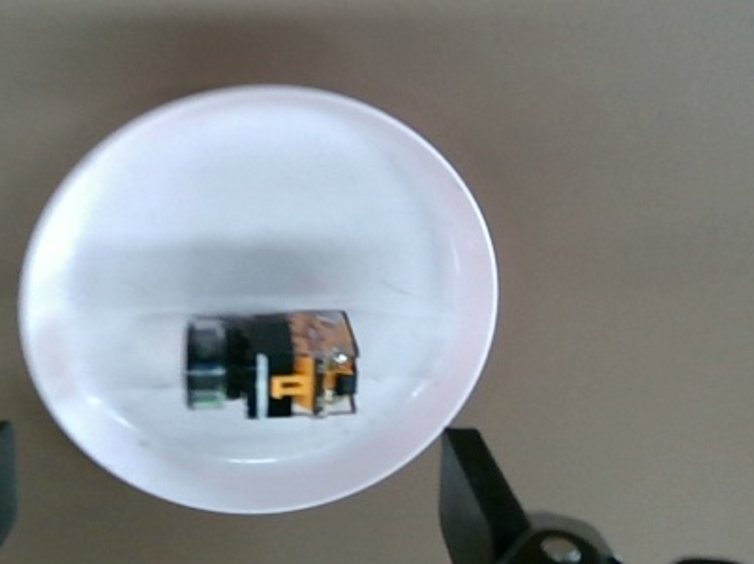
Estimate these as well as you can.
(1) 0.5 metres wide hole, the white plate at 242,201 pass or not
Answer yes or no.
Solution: Yes
